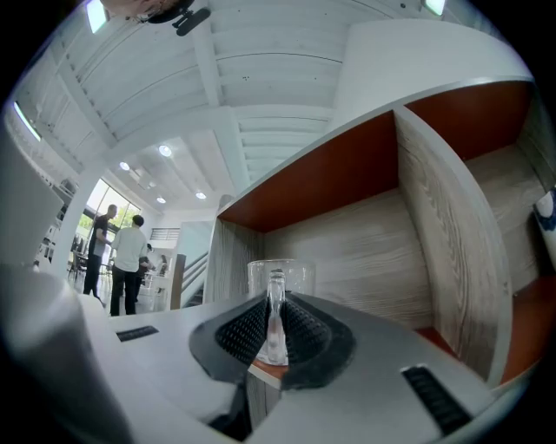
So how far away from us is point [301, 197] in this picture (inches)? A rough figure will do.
About 8 inches.
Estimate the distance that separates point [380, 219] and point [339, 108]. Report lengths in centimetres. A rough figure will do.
About 154 centimetres.
